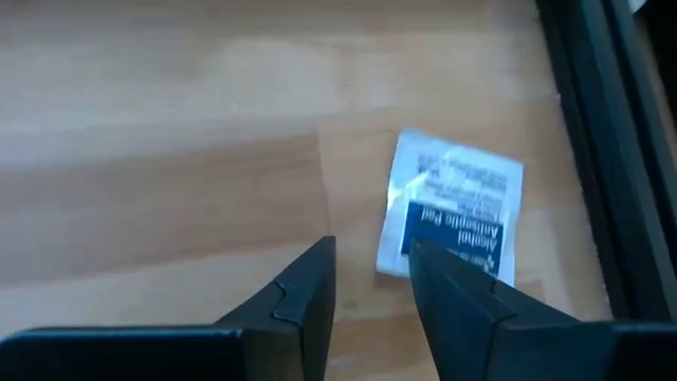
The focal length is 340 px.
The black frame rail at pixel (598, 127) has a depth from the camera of 13.4 centimetres.
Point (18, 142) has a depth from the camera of 10.2 centimetres.
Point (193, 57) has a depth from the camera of 11.7 centimetres.
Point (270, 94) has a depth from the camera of 12.1 centimetres.
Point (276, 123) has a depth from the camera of 11.9 centimetres.
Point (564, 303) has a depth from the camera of 13.1 centimetres.
